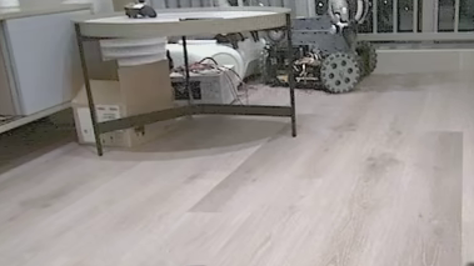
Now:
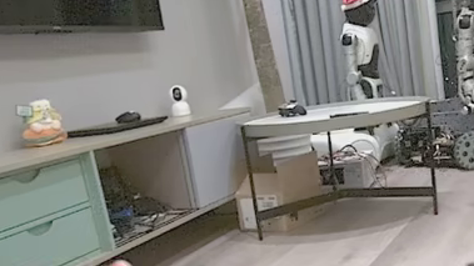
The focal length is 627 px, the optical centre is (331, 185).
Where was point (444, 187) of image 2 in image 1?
[306, 109]
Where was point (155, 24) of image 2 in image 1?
out of view
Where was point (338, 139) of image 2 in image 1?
[197, 50]
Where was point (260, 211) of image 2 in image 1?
[100, 123]
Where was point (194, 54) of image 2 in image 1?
out of view
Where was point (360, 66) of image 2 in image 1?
out of view
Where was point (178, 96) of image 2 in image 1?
out of view
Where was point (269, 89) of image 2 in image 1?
out of view
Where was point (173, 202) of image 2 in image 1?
out of view
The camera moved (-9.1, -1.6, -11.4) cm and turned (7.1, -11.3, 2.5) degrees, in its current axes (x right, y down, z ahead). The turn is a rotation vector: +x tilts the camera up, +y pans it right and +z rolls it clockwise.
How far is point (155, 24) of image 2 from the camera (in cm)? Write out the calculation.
In image 1: out of view, so can't triangulate
Estimated depth ≈ 257.7 cm
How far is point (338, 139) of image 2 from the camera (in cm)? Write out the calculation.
In image 1: (197, 50)
Lens distortion: small
Corrected for the turn = (197, 50) rotated by (-7.1, 11.3, -2.5) degrees = (320, 135)
Shift in x = 320 − 338 = -18 px
Pixels from centre = 320 − 331 = -11 px
Depth = (focal length × move right − pixels from centre × move ahead) ÷ shift = (627 × (-9.1) − (-11) × (-11.4)) ÷ (-18) = (-5705.7 − 125.4) ÷ (-18) = -5831.1 ÷ (-18) = 324.0 cm
